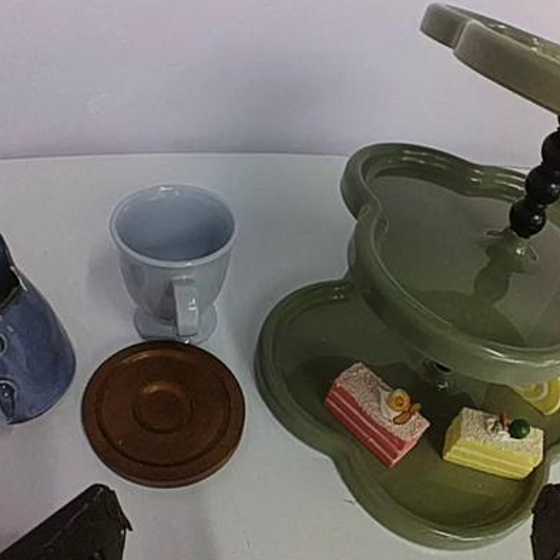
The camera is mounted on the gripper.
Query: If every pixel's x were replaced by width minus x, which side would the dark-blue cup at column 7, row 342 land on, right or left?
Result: Right
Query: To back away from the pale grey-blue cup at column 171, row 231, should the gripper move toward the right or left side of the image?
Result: Right
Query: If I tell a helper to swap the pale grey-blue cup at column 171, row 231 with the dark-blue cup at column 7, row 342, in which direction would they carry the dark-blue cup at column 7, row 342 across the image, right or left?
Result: Right
